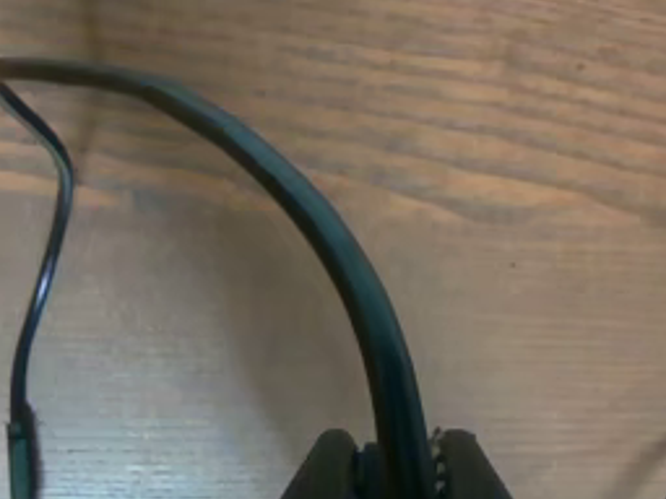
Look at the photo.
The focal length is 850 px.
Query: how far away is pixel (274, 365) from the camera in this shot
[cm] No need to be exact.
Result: 34 centimeters
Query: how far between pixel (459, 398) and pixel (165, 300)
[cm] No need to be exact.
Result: 12 centimeters
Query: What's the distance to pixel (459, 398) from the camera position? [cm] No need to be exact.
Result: 35 centimeters
